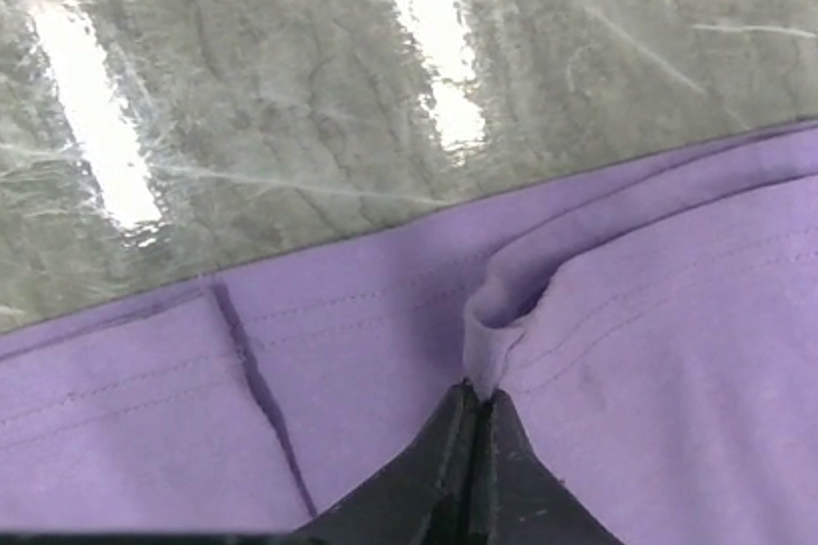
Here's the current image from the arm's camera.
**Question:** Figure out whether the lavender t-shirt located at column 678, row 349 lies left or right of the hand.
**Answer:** Right

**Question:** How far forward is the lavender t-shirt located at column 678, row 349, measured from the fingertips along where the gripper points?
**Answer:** 40 millimeters

